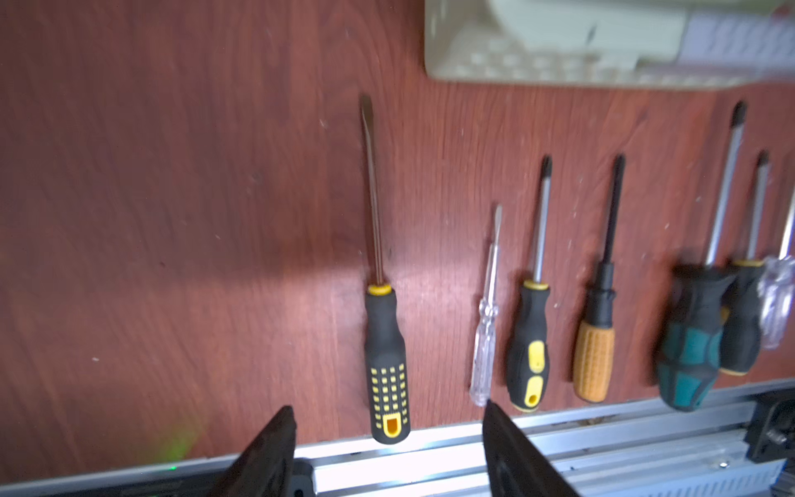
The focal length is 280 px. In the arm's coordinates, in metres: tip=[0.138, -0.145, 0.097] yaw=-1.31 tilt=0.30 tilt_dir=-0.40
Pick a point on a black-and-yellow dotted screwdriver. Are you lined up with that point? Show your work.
Black-and-yellow dotted screwdriver: pixel (385, 343)
Where the gripper would land: (370, 312)
Gap right in the picture: about 0.008 m
Gap up in the picture: about -0.017 m
Picture right, in the arm's axes = (cos(yaw), sin(yaw)) = (cos(-1.31), sin(-1.31)) = (0.258, -0.966)
Picture up, in the arm's axes = (-sin(yaw), cos(yaw)) = (0.966, 0.258)
Move = gap right * picture right + gap up * picture up = 0.008 * (0.258, -0.966) + (-0.017) * (0.966, 0.258) = (-0.014, -0.012) m
Target = tip + move = (0.138, -0.145) + (-0.014, -0.012) = (0.124, -0.157) m
Distance to move = sqrt((-0.014)^2 + (-0.012)^2) = 0.018 m
Lined up (within 0.02 m)? 0.018 < 0.02, so yes
